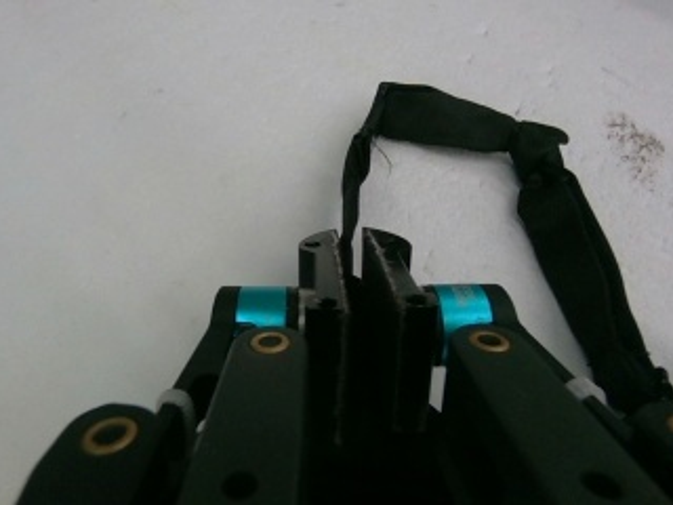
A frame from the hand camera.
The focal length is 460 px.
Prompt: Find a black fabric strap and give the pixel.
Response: x=488, y=131

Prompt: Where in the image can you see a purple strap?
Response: Purple strap not visible

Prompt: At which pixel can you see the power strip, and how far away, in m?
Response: Power strip not visible

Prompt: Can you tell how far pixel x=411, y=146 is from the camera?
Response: 0.140 m

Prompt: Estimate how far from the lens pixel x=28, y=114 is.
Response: 0.136 m

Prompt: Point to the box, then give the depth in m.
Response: Not in view

